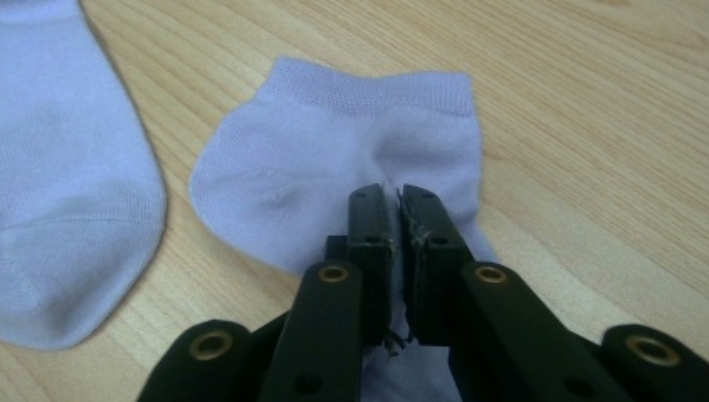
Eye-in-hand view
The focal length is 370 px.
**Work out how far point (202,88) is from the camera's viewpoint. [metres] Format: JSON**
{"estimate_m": 0.132}

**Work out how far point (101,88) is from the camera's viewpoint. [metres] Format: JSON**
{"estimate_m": 0.128}

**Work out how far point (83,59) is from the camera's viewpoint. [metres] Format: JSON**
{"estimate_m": 0.131}

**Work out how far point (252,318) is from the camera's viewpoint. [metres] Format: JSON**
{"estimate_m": 0.104}

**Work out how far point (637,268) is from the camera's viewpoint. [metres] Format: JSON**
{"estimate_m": 0.111}

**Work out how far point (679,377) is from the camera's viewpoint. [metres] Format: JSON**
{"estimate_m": 0.050}

